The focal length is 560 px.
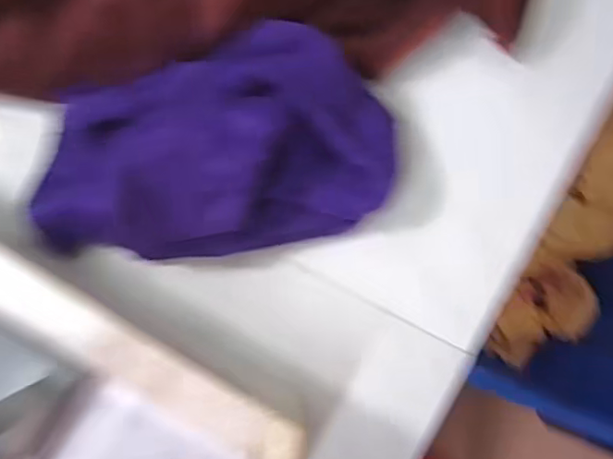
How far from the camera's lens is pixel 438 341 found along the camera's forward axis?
0.924 feet

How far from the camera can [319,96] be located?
0.240 m

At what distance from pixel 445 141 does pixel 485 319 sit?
0.090 metres

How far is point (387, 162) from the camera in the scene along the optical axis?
0.259 m

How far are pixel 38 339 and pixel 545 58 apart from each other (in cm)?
26.3

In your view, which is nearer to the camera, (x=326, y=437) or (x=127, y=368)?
(x=127, y=368)

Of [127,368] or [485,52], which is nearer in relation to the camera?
[127,368]

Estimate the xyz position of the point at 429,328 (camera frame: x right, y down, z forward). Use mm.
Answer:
(59, 49, 282)

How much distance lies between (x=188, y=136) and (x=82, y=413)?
0.372ft

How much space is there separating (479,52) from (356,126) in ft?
0.283

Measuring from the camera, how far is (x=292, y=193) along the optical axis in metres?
0.249

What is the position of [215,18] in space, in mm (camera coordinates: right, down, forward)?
(-41, -93, 253)

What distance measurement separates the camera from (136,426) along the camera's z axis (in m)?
0.201

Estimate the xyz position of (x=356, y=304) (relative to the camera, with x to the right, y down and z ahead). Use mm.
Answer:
(24, 37, 279)

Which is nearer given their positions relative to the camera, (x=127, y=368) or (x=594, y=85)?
(x=127, y=368)

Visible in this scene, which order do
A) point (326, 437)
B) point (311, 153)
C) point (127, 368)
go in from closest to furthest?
point (127, 368)
point (311, 153)
point (326, 437)

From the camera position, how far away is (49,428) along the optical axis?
195mm

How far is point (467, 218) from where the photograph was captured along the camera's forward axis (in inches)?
11.46

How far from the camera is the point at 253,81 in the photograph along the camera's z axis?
0.233 metres

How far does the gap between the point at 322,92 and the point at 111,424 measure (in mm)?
156

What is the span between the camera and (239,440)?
0.663 ft

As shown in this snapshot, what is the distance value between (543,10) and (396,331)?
6.71 inches

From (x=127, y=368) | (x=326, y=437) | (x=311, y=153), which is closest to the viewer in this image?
(x=127, y=368)
